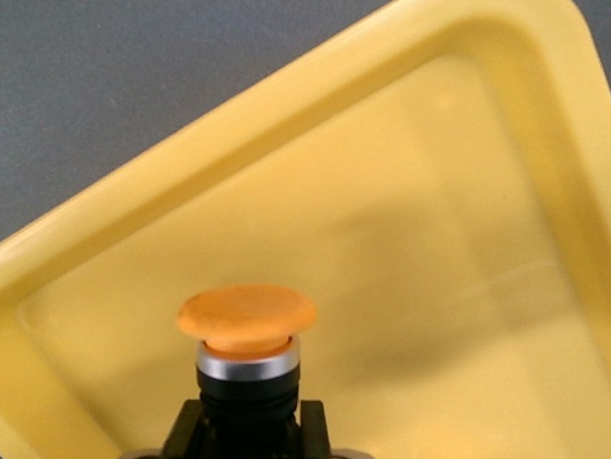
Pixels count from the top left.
[request] Estimate how far from the lens pixel x=49, y=225 is. Use centimeters. Digits only.
[reply] 17.3
[request] Where in the image do you see the tray floor, and how far from the camera (in centimeters)? Don't guess: give "null" if it isn't shown.
[reply] x=439, y=208, 20.0 cm
[request] Tell me the distance from the viewpoint to pixel x=418, y=373. Use centimeters. Digits only.
[reply] 22.1
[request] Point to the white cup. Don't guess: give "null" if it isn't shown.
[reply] null
